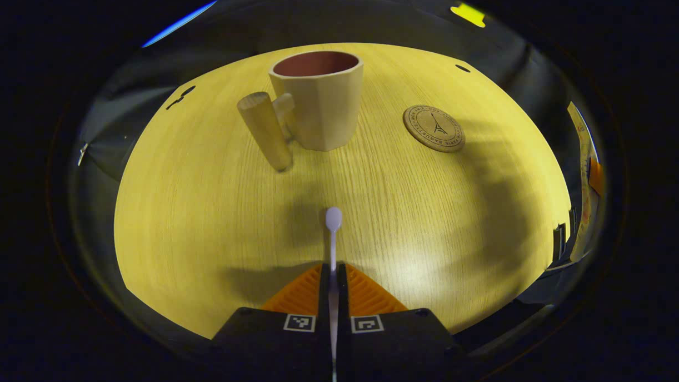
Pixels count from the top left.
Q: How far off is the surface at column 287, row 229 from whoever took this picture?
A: Around 157 mm.
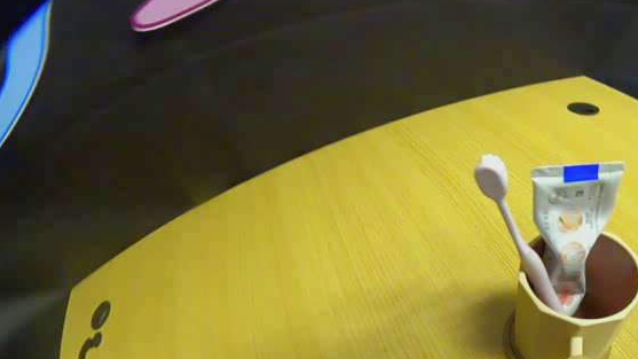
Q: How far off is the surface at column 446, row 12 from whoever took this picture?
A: Around 444 mm.
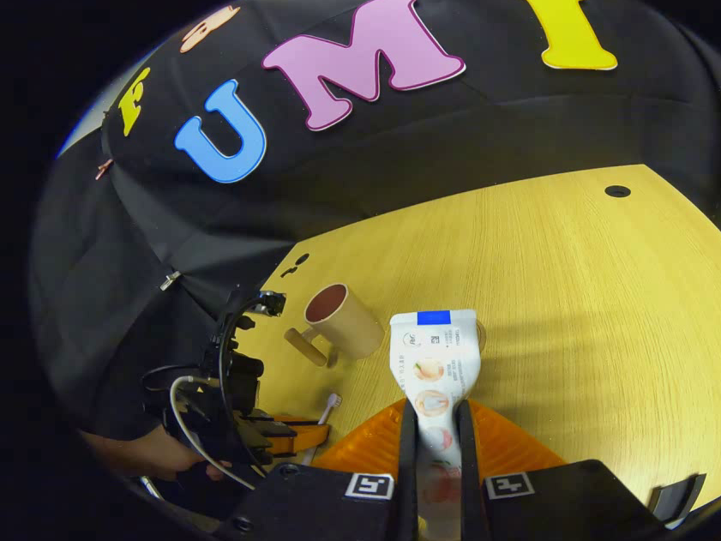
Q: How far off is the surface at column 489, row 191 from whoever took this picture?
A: Around 606 mm.
